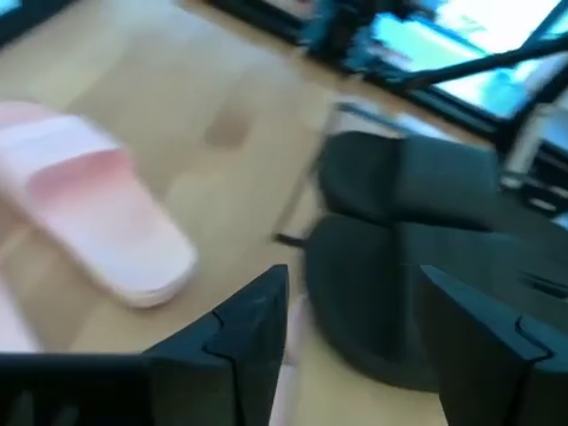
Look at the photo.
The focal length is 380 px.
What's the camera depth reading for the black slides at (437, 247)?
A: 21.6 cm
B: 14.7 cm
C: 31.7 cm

A

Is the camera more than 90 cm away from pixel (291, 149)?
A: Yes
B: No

B

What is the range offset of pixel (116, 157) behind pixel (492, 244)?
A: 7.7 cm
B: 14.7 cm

B

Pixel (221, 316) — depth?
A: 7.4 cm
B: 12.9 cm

A

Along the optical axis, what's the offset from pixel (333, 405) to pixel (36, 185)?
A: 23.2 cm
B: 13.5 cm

B

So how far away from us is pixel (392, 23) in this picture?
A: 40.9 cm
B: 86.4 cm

B

